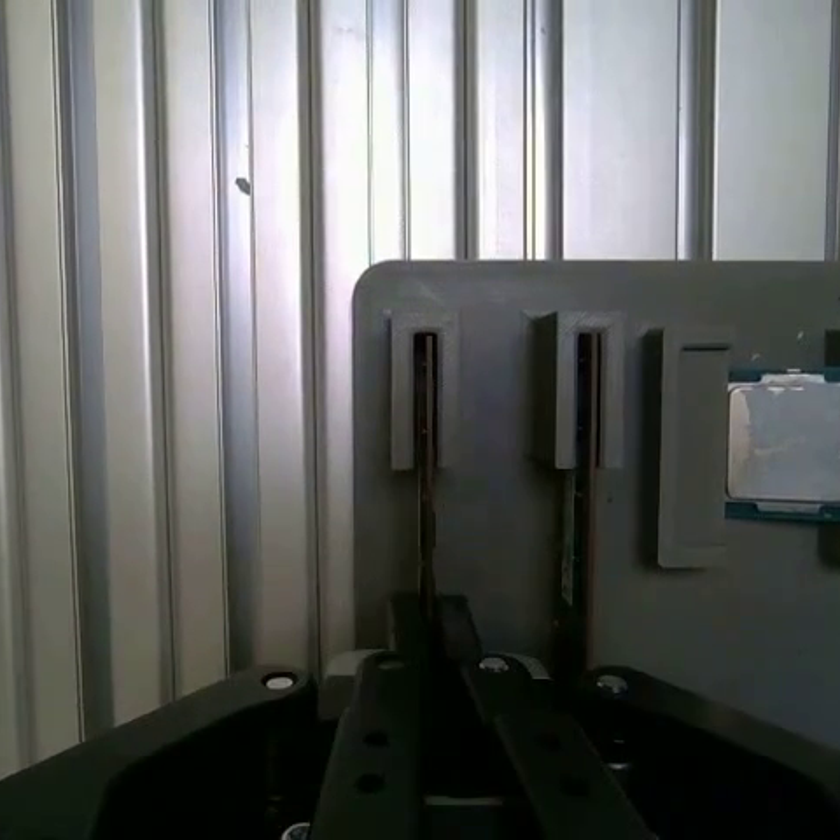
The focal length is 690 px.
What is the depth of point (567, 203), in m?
0.18
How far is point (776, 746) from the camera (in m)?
0.09
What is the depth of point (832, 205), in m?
0.18
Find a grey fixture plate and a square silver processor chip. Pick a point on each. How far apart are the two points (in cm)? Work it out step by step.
Grey fixture plate: pixel (802, 625), depth ≈ 17.6 cm
Square silver processor chip: pixel (802, 450), depth ≈ 16.4 cm
Difference across the image ≈ 4.6 cm
Depth difference = 17.6 - 16.4 = 1.2 cm
Total distance = √(difference across the image² + depth difference²) = √(4.6² + 1.2²) = 4.8 cm
